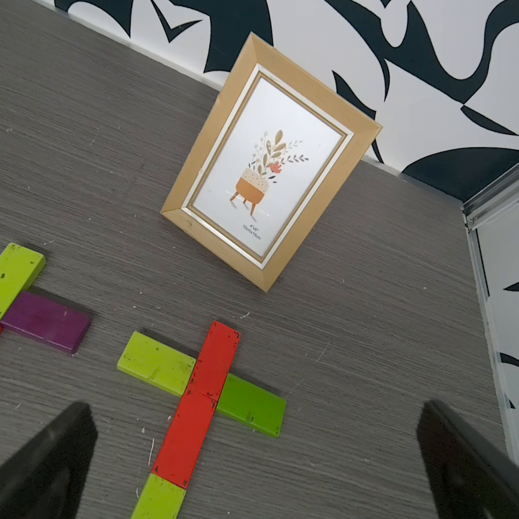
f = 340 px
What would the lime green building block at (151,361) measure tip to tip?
approx. 5.9 centimetres

